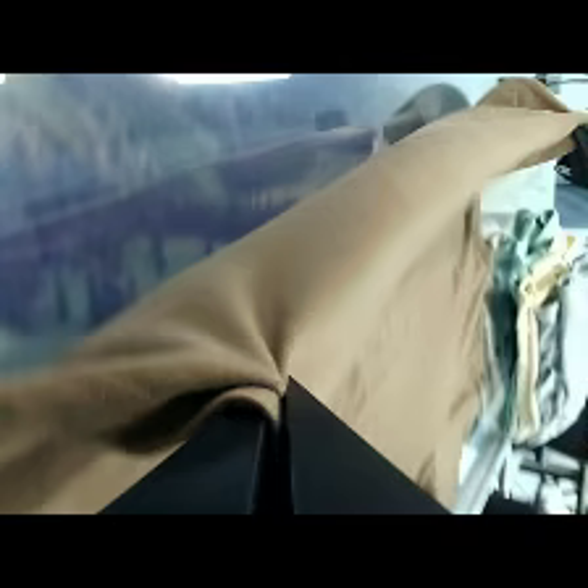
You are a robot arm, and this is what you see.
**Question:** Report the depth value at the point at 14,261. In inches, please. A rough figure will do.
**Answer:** Its depth is about 9 inches.

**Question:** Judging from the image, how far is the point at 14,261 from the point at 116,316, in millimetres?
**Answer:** I get 57 millimetres.

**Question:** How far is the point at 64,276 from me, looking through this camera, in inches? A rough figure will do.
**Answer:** Close to 10 inches.

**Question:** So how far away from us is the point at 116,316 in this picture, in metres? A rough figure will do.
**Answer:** Around 0.28 metres.

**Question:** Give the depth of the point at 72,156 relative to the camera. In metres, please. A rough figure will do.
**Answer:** I'd say 0.25 metres.

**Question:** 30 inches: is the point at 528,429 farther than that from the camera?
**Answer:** yes

